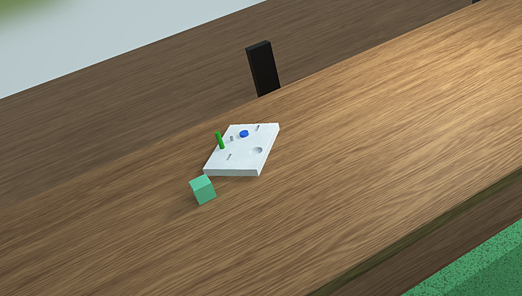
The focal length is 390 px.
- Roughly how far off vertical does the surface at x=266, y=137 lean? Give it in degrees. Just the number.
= 90
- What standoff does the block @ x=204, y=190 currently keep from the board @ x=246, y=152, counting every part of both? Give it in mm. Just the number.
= 35
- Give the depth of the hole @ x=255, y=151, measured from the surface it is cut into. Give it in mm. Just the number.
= 7
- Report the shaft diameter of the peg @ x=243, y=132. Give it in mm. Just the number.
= 20
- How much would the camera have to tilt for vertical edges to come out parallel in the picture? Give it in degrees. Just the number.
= 33
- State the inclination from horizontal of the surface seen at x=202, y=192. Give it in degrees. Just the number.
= 90
